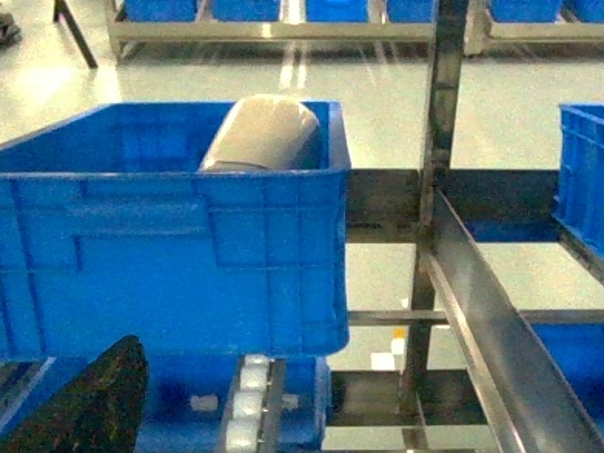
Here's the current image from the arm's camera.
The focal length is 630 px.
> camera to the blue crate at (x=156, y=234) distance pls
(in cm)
49.0 cm
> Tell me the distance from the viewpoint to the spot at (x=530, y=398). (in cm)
46.0 cm
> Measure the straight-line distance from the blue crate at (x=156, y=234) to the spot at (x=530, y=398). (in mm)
310 mm
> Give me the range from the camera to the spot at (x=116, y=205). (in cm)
48.1 cm
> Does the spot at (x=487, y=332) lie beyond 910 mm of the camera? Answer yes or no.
No
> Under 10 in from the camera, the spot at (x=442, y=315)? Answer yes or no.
No
